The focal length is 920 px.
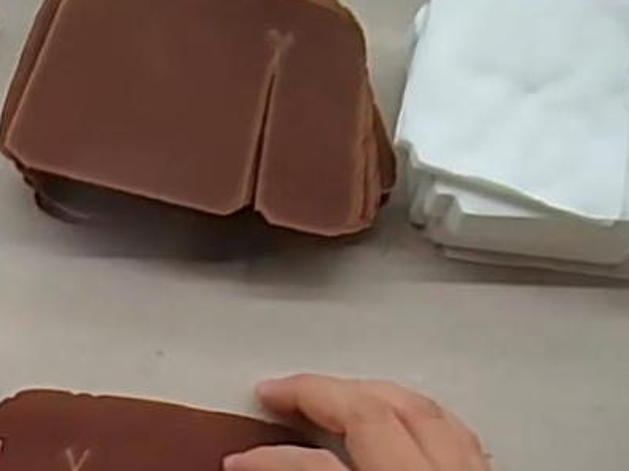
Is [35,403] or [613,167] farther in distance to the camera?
[613,167]

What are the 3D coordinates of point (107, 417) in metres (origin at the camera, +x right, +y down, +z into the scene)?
(-0.078, 0.068, 0.342)

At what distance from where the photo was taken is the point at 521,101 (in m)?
0.389

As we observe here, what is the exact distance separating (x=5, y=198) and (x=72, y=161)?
4.5cm

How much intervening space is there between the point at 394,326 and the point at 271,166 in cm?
8.2

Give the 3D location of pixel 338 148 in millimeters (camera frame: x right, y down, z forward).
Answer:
(8, -34, 366)

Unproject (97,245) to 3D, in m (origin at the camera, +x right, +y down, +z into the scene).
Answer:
(-0.089, 0.004, 0.371)

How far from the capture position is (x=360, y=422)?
314 millimetres

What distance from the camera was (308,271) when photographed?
386 mm

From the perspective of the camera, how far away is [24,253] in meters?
0.364

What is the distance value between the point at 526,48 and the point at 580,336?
0.393ft

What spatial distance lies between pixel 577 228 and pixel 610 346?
2.03 inches

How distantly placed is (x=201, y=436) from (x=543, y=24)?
0.223 metres

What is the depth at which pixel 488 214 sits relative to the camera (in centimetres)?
37.2

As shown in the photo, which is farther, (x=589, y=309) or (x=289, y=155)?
(x=589, y=309)

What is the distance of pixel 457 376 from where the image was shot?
1.242ft

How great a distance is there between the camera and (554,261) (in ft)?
1.322

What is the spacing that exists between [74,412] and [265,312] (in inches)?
3.40

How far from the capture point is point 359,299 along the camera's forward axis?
384 mm

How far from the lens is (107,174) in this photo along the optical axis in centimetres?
34.8
